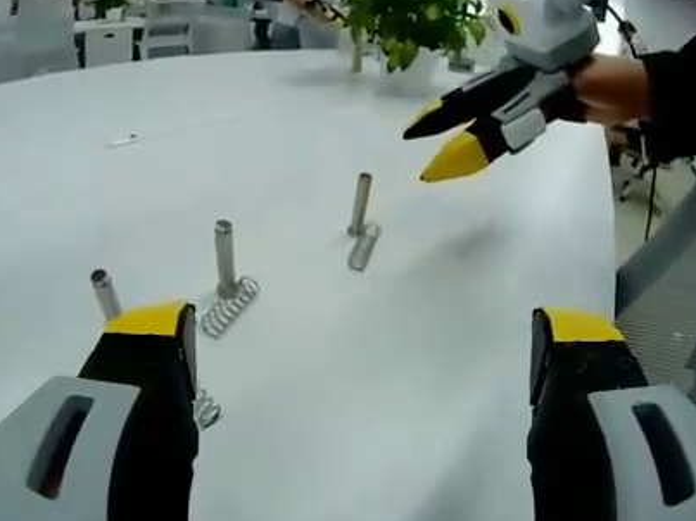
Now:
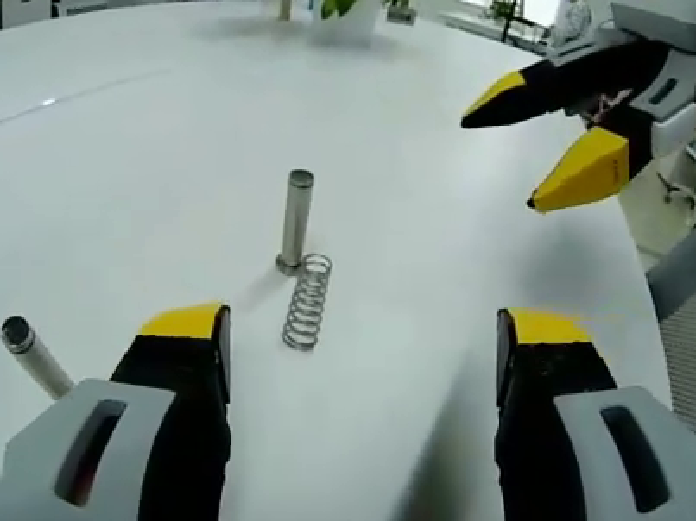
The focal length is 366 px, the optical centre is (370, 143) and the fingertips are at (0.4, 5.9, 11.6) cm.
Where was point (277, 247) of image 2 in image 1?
[347, 220]
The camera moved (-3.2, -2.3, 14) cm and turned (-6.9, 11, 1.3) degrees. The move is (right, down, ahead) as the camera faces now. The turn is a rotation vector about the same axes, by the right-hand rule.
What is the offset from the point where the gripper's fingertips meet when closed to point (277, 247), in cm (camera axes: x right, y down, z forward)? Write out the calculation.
In image 1: (347, 220)
Lens distortion: small
Corrected for the turn = (347, 220) rotated by (6.9, -11, -1.3) degrees = (277, 178)
Disparity in y = 178 - 247 = -69 px
Pixels from centre = 178 - 143 = 35 px
Depth = (focal length * move down - pixels from centre * move ahead) / disparity = (366 * (-2.3) - 35 * 14) / (-69) = (-841.8 - 490) / (-69) = -1331.8 / (-69) = 19.3 cm
Right of the camera ~ -5.2 cm
Down from the camera ~ 5.8 cm
Offset = (right, down, depth) - fingertips = (-5.2, 5.8, 19.3) - (0.4, 5.9, 11.6) = (-5.6, -0.1, 7.7) cm
Would the fingertips close on that exact spot? no
